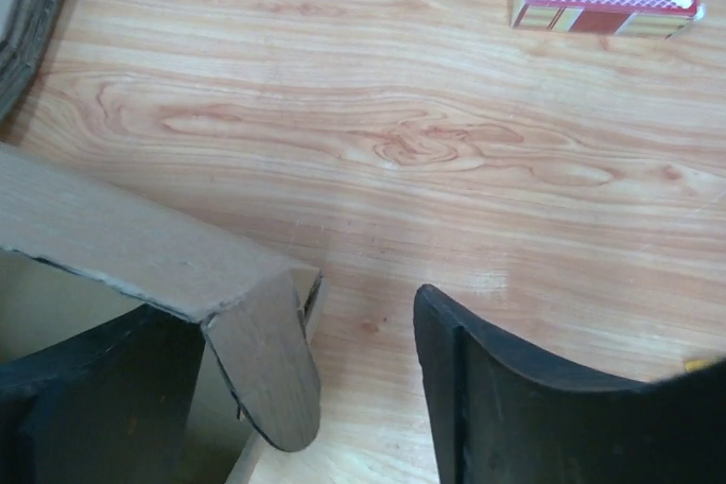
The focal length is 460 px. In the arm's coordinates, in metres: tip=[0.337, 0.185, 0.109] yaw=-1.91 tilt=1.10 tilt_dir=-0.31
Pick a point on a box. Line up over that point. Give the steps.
Box: pixel (640, 9)
Spot straight below the gripper: (328, 307)
Error right in the image ≈ 0.171 m
Error up in the image ≈ 0.157 m
Image right, in the arm's axes = (cos(yaw), sin(yaw)) = (cos(-1.91), sin(-1.91)) = (-0.333, -0.943)
Image up, in the arm's axes = (-sin(yaw), cos(yaw)) = (0.943, -0.333)
Move = error right × image right + error up × image up = 0.171 × (-0.333, -0.943) + 0.157 × (0.943, -0.333) = (0.091, -0.214) m
Target = tip + move = (0.337, 0.185) + (0.091, -0.214) = (0.428, -0.029) m
Distance to move = √(0.091² + (-0.214)²) = 0.233 m
Lined up before the move (within 0.02 m)? 0.233 ≥ 0.02, so no
